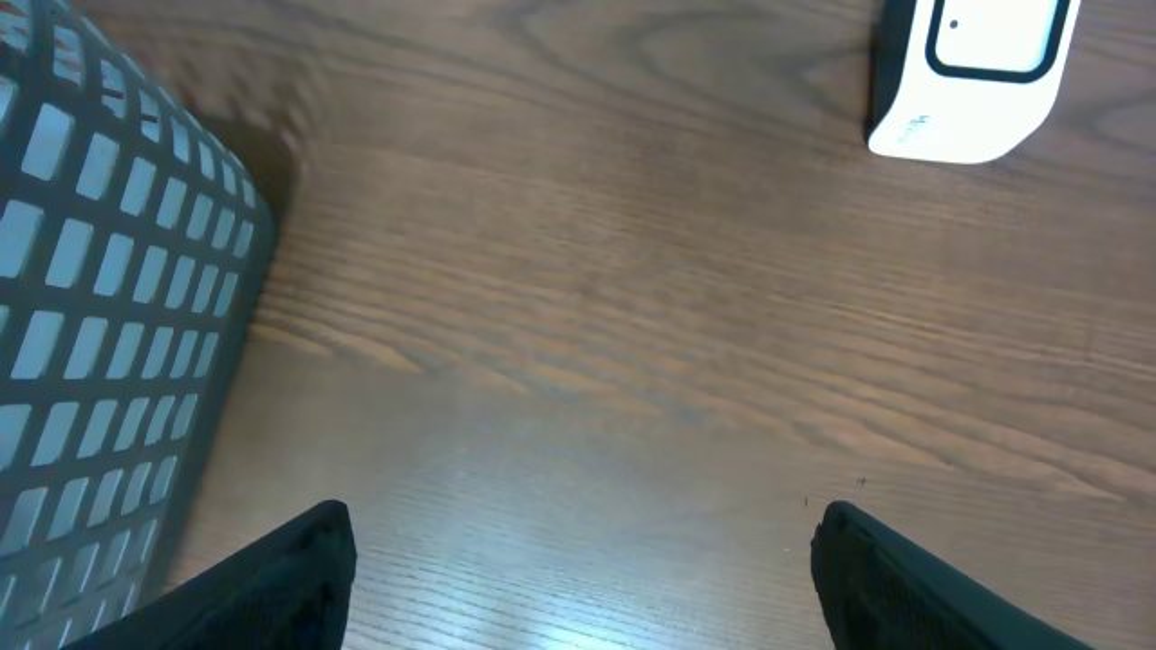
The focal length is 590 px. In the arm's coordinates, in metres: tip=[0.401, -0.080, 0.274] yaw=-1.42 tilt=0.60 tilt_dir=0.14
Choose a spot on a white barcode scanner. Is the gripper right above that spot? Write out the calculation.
White barcode scanner: pixel (969, 53)
Spot straight below the gripper: (577, 439)
Gap right in the image ≈ 0.220 m
Gap up in the image ≈ 0.221 m
Image right, in the arm's axes = (cos(yaw), sin(yaw)) = (cos(-1.42), sin(-1.42)) = (0.150, -0.989)
Image up, in the arm's axes = (-sin(yaw), cos(yaw)) = (0.989, 0.150)
Move = gap right × image right + gap up × image up = 0.220 × (0.150, -0.989) + 0.221 × (0.989, 0.150) = (0.252, -0.184) m
Target = tip + move = (0.401, -0.080) + (0.252, -0.184) = (0.653, -0.264) m
Distance to move = √(0.252² + (-0.184)²) = 0.312 m
Lined up (within 0.02 m)? 0.312 ≥ 0.02, so no
